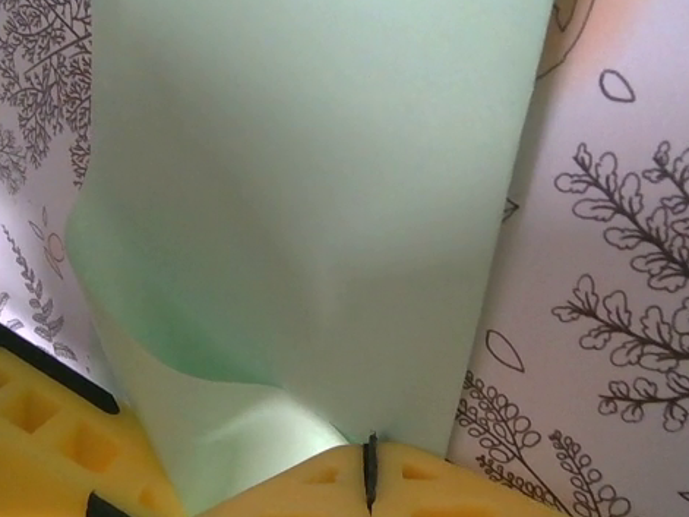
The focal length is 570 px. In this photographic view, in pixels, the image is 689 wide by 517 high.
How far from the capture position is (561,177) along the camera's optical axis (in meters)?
0.070

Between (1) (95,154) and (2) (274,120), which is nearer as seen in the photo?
(2) (274,120)

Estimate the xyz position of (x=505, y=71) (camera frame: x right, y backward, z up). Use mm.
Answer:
(20, -70, 23)

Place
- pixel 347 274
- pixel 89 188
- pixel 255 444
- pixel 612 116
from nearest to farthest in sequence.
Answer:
1. pixel 612 116
2. pixel 347 274
3. pixel 255 444
4. pixel 89 188

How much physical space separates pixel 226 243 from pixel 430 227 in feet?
0.140

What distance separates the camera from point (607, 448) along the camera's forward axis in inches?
2.88

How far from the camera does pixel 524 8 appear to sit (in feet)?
0.220

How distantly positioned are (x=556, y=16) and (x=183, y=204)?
7.4 cm

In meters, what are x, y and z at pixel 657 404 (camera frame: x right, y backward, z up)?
(0.038, -0.068, -0.018)

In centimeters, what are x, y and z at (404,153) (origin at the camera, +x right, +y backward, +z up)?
(0.8, -7.9, 1.5)

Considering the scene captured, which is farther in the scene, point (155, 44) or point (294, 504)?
point (155, 44)

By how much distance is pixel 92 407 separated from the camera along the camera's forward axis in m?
0.114

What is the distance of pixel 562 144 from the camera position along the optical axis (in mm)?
69

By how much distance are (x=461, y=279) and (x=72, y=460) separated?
0.078 metres

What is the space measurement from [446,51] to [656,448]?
5.7 centimetres

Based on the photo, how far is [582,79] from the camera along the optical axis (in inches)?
2.61

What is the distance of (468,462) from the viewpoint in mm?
86

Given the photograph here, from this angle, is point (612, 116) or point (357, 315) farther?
point (357, 315)

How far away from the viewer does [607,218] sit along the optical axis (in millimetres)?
68

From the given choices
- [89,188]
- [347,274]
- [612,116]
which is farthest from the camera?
[89,188]

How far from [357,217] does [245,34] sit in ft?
0.117

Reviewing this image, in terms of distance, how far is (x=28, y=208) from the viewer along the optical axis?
6.01 inches
